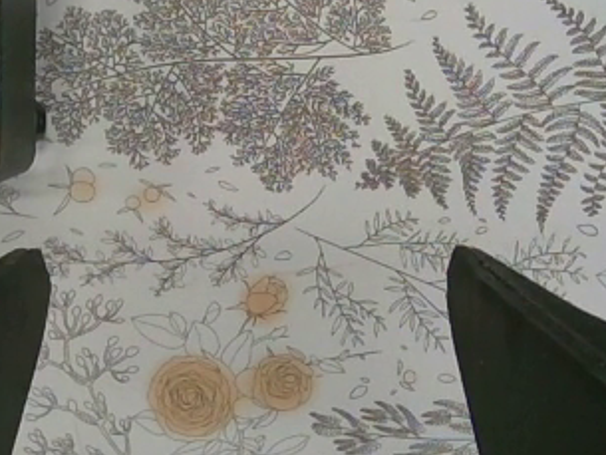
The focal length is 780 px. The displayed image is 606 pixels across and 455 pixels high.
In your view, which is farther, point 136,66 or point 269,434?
point 269,434

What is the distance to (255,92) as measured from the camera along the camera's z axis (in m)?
0.33

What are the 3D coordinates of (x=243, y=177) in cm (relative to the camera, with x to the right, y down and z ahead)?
(-2.6, -2.2, 33.7)

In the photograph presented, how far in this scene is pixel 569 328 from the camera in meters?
0.10

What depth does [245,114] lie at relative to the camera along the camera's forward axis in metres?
0.33

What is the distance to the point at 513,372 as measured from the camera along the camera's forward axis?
0.384ft

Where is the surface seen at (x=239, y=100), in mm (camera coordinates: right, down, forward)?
(-27, -54, 330)

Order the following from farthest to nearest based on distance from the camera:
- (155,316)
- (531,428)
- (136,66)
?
1. (155,316)
2. (136,66)
3. (531,428)

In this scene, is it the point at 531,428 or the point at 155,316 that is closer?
the point at 531,428

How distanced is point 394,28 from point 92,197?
0.15 meters

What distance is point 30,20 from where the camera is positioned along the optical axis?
0.29m

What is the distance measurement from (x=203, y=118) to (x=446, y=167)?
0.11 metres

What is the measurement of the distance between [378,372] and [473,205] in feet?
0.28

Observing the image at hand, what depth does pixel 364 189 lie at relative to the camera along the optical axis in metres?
0.34

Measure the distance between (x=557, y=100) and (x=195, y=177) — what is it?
158 mm

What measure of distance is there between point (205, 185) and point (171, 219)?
0.069 ft

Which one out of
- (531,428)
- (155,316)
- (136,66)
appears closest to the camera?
(531,428)

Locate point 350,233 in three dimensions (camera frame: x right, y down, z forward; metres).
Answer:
(0.020, 0.002, 0.344)

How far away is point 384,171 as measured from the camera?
1.112 feet

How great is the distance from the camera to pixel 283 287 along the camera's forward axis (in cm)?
34.7

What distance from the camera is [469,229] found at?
346 millimetres

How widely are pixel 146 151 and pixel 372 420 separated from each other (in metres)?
0.16
